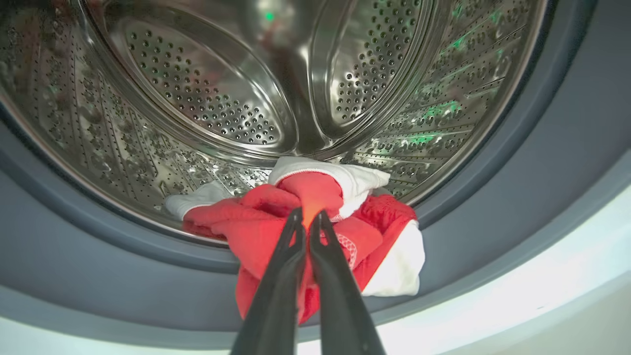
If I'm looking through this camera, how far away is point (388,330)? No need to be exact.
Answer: 22 centimeters
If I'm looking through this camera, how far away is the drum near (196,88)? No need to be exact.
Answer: 41 centimeters
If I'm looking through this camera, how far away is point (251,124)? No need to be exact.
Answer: 46 centimeters
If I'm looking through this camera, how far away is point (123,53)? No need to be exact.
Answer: 35 centimeters
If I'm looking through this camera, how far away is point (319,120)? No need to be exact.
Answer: 46 centimeters
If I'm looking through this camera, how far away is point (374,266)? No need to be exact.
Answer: 18 centimeters
